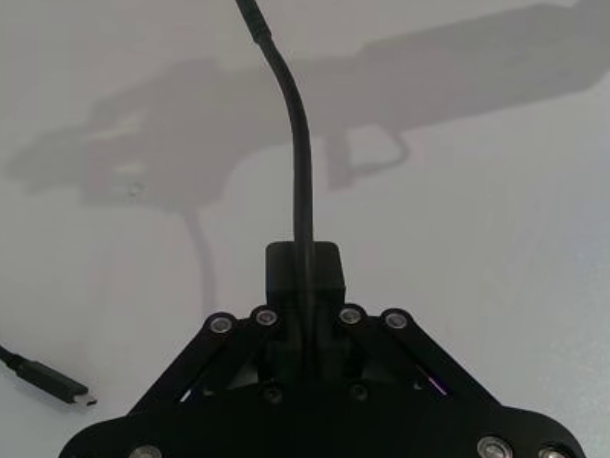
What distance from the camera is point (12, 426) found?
0.817 ft

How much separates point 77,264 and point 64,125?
4.17 inches

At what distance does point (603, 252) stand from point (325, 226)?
0.122 m

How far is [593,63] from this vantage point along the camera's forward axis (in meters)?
0.331

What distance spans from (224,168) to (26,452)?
158 mm

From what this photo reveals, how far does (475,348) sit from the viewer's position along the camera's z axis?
244 mm

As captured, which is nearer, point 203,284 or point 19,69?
point 203,284

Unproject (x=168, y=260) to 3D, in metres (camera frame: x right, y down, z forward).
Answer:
(-0.064, 0.014, 0.282)

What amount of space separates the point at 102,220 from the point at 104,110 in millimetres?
88

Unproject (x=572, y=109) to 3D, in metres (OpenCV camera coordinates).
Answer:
(0.138, -0.062, 0.312)

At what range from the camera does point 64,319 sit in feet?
0.883

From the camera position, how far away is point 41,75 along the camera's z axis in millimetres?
384

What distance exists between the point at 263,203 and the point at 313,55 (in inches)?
4.41

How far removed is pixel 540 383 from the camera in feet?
0.771

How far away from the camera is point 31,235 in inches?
11.70

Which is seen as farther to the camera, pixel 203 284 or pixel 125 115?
pixel 125 115

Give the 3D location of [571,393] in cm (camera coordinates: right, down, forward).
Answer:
(10.0, 6.1, 23.2)

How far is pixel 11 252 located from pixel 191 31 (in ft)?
0.620

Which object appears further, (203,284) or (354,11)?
(354,11)

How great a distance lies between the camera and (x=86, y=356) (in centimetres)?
25.9

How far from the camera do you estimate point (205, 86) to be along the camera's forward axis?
0.356m
